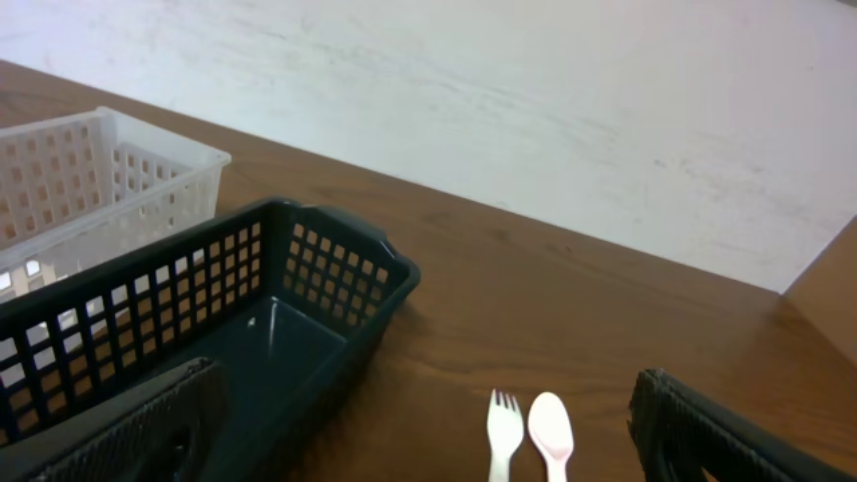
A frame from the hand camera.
Q: At which pixel can you see a fork, and how far away, in cm? Write 'n/a' for anything that's not in the picture.
A: [504, 425], 30.6 centimeters
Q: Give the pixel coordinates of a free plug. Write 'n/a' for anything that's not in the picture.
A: n/a
Q: At which pixel can you see a black basket, and how far away, in cm? Write 'n/a' for anything that's not in the picture.
A: [268, 308], 33.7 centimeters
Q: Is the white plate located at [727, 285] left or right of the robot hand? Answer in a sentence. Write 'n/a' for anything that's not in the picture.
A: n/a
